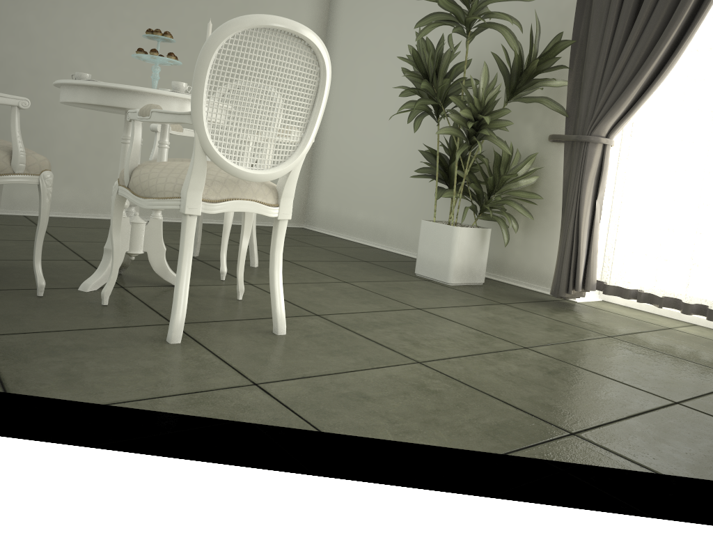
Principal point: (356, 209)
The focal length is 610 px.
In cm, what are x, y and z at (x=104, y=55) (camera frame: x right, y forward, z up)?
(-193, 471, 118)

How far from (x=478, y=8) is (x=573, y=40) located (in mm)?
553

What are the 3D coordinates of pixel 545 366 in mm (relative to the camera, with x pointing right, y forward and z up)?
(678, 2204, -562)

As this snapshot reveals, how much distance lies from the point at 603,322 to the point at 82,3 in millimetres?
4165

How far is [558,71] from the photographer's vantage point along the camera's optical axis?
3.83 meters

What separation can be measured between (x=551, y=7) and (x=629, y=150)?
1.13 meters

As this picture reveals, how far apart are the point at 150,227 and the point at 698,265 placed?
8.58 ft

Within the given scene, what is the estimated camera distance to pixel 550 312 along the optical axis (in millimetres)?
3206

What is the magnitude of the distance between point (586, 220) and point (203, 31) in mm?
3499

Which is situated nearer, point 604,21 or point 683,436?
point 683,436

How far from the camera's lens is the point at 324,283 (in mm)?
3267

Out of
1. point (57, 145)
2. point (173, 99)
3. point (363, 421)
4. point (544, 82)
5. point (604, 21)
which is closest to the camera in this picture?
point (363, 421)

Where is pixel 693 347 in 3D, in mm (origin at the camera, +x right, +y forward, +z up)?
(1528, 2790, -626)

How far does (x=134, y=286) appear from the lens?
2668 mm

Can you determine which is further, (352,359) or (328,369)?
(352,359)

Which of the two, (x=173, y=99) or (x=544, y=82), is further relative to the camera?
(x=544, y=82)

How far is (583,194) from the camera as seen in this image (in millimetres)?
3276

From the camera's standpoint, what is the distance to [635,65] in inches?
123

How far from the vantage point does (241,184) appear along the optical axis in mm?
2071

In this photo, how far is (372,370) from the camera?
75.9 inches

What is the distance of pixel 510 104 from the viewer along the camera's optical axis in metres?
4.11

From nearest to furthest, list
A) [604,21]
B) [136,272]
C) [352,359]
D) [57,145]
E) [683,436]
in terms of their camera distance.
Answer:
[683,436]
[352,359]
[136,272]
[604,21]
[57,145]

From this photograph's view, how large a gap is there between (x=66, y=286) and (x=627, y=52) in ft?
9.46
